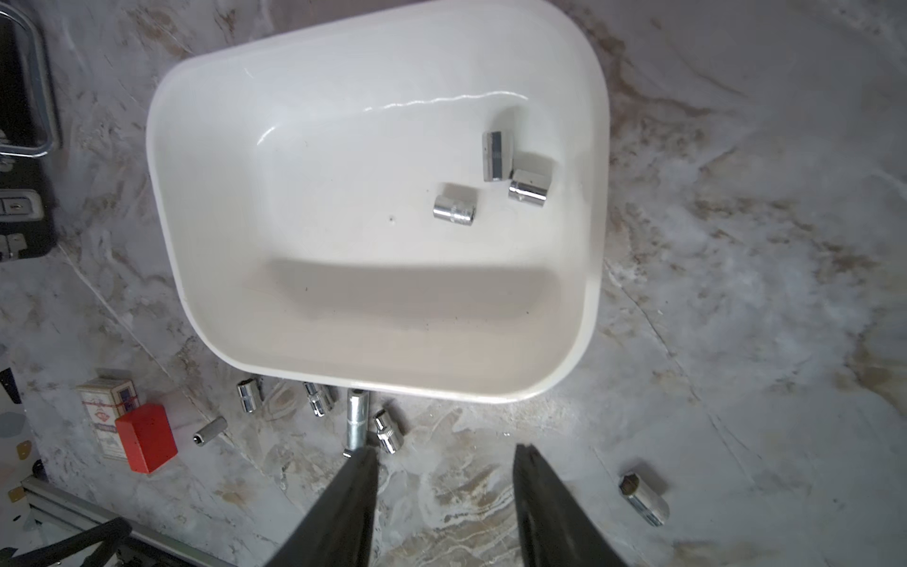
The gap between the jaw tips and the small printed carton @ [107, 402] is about 44.7 cm.
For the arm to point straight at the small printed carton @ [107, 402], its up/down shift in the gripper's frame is 17.3 cm down.
